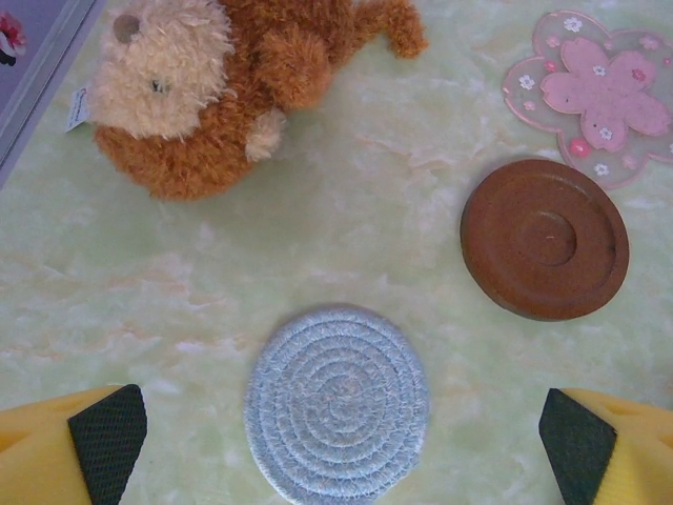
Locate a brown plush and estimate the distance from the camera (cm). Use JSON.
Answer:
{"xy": [210, 84], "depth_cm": 19.9}

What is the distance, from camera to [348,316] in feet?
0.807

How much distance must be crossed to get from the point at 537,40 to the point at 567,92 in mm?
50

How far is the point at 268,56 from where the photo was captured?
0.693 ft

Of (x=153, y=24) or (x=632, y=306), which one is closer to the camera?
(x=153, y=24)

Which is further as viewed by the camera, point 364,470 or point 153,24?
point 364,470

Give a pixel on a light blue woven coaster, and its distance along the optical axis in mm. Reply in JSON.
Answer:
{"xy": [337, 400], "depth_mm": 232}

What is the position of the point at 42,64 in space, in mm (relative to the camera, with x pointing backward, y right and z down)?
(-322, -231, -147)

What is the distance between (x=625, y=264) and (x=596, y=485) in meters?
0.238

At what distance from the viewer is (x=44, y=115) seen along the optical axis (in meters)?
0.276

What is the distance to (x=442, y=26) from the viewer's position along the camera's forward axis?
32.2cm

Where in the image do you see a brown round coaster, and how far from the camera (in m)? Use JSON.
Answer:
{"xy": [544, 238], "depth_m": 0.272}

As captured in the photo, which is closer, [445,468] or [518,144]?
[445,468]

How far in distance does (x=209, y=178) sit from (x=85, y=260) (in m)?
0.099

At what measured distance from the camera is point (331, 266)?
0.260 meters

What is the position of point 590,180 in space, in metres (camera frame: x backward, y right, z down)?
(-0.281, 0.174, -0.049)

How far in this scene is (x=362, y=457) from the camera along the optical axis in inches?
8.85

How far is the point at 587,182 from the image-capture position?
28.0cm

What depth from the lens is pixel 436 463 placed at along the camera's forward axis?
23.2 cm

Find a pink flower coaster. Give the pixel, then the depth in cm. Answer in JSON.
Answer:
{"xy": [594, 95], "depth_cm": 31.3}

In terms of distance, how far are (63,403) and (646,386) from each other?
1.001 feet
